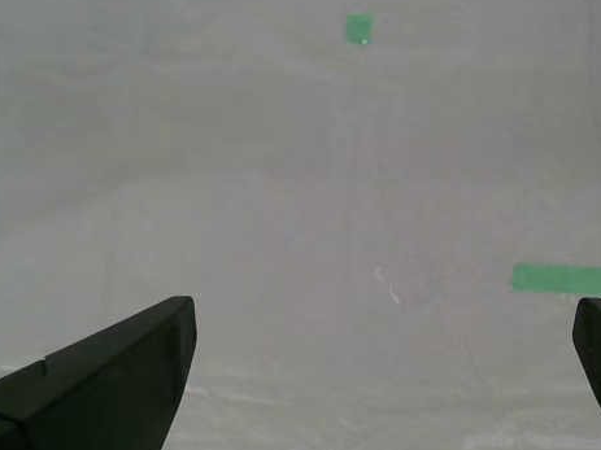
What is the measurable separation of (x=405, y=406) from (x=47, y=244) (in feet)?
0.800

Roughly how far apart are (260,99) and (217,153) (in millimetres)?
46

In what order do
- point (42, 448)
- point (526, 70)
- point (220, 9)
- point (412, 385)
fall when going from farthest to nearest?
1. point (220, 9)
2. point (526, 70)
3. point (412, 385)
4. point (42, 448)

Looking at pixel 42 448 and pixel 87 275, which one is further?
pixel 87 275

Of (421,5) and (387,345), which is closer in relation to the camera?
(387,345)

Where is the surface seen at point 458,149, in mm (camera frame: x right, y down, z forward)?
(100, -47, 315)

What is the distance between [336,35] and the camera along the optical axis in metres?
0.344

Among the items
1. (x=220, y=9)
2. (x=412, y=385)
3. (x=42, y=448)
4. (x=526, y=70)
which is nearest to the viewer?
(x=42, y=448)

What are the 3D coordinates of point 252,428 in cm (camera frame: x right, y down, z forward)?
(-2.7, 11.5, 28.6)

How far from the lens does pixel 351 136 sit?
1.070 feet

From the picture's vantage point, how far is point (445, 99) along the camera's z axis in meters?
0.325

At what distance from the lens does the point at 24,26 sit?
0.374m

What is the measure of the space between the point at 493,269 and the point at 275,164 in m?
0.149

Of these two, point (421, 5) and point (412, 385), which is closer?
point (412, 385)

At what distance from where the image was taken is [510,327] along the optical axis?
0.929ft

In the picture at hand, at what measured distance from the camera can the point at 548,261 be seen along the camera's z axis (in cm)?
29.0

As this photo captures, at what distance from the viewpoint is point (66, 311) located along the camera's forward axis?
319 millimetres

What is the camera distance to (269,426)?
286mm

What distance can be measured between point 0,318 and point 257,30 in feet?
0.816

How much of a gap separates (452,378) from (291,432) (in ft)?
0.313

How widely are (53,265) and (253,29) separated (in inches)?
8.02

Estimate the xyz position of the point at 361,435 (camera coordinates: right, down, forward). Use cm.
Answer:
(3.4, 11.7, 27.8)

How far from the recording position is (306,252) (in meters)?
0.309
